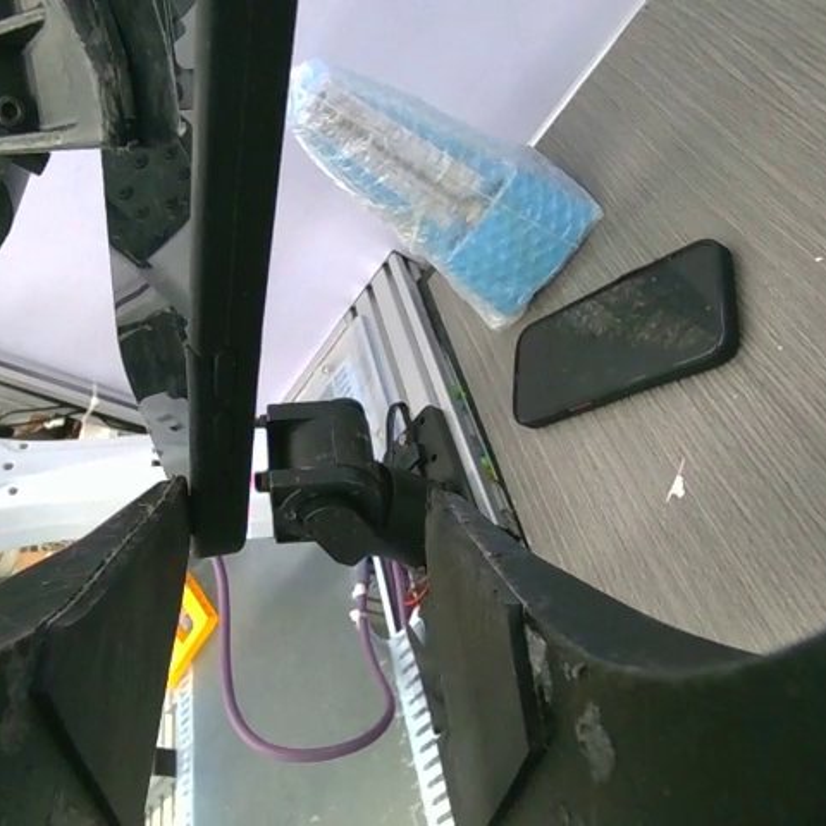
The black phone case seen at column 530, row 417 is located 0.357 m from the end effector's fingertips.
